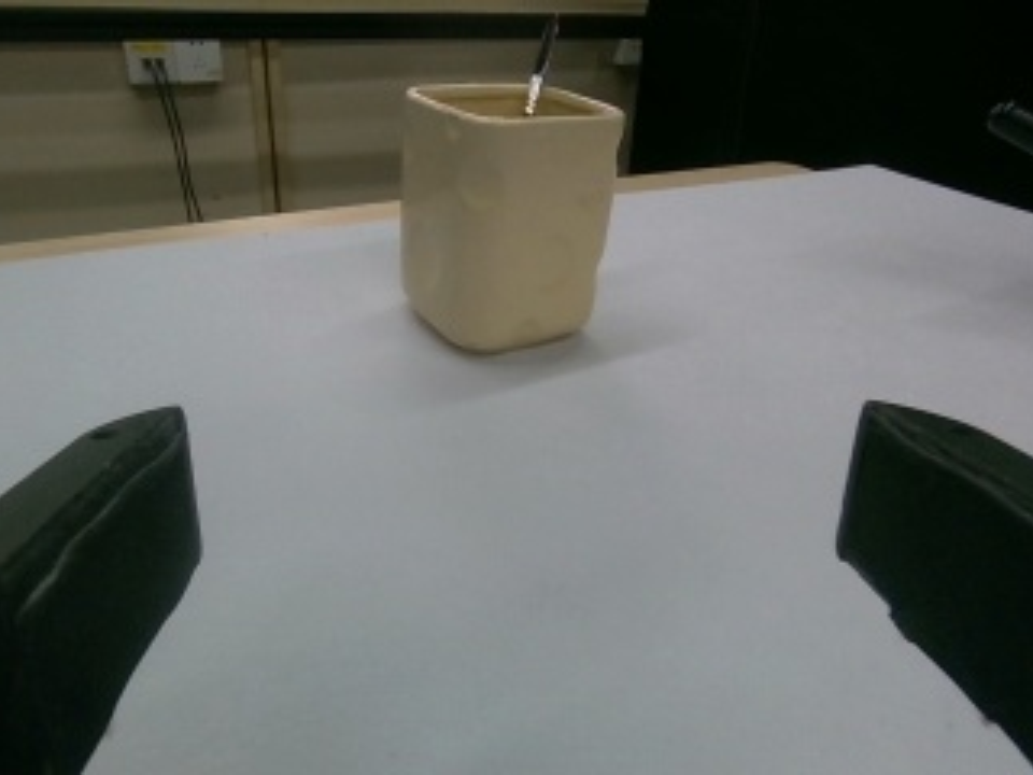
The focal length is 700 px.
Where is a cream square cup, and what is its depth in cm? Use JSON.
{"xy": [508, 172], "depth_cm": 28.3}
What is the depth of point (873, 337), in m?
0.37
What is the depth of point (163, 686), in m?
0.18
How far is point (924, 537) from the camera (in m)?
0.08
